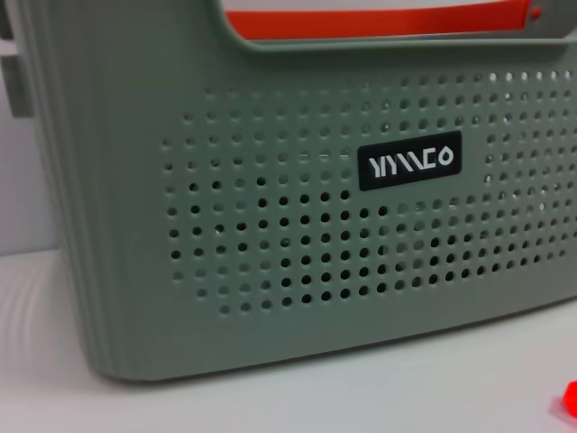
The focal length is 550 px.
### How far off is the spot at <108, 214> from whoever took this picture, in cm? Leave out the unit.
23.8

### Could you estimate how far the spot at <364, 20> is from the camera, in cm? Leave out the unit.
50.7

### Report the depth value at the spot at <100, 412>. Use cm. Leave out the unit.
25.8

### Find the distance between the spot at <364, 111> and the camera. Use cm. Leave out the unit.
25.6

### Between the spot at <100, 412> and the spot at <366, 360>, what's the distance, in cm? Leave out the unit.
13.6

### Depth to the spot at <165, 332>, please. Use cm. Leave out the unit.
26.0

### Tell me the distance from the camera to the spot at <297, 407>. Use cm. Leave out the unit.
25.7

